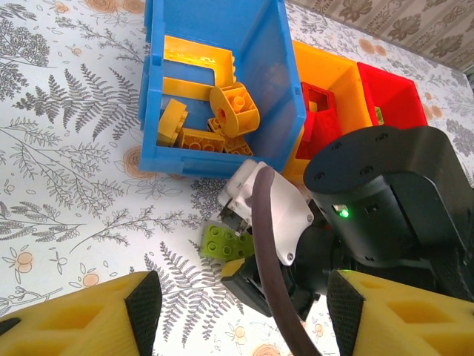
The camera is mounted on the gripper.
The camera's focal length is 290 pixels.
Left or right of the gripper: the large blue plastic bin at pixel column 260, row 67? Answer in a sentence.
From the hand's current position, the large blue plastic bin at pixel column 260, row 67 is to the right.
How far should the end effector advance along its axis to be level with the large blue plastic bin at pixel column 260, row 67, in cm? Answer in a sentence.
Along the gripper's pointing direction, the large blue plastic bin at pixel column 260, row 67 lies ahead of the fingertips by 33 cm.
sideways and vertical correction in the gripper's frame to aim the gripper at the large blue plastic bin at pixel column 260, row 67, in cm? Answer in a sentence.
In the gripper's frame, pointing the fingers straight at the large blue plastic bin at pixel column 260, row 67 calls for a shift of 2 cm right and 4 cm up.
